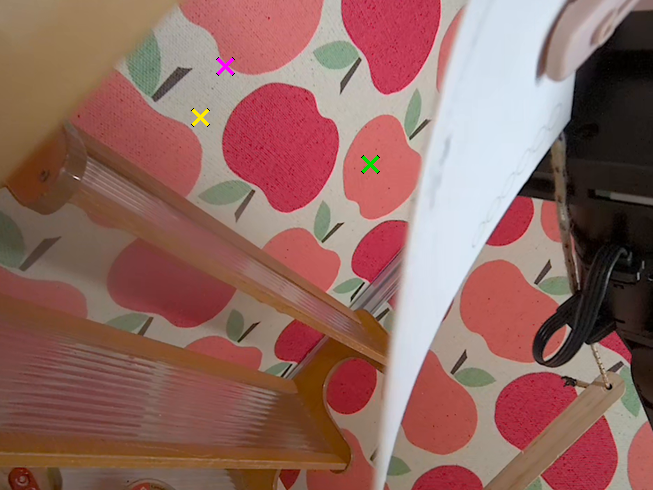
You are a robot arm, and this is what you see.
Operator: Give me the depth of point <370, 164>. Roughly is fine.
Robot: about 28 in
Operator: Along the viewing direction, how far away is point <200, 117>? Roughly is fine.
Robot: about 20 in
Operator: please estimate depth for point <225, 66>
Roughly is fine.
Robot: about 19 in
